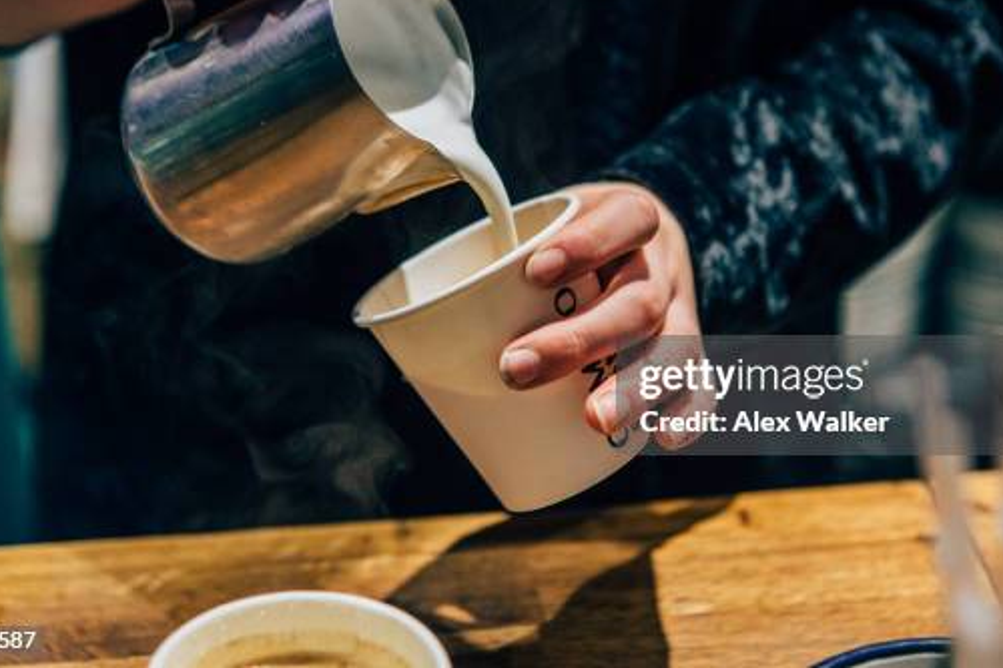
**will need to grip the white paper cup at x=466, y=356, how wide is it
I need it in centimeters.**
9.2

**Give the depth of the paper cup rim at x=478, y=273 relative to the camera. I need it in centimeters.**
69.8

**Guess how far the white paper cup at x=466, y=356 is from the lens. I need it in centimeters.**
69.4

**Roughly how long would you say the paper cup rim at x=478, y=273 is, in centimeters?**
8.5

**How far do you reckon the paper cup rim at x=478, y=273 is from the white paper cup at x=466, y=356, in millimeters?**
26

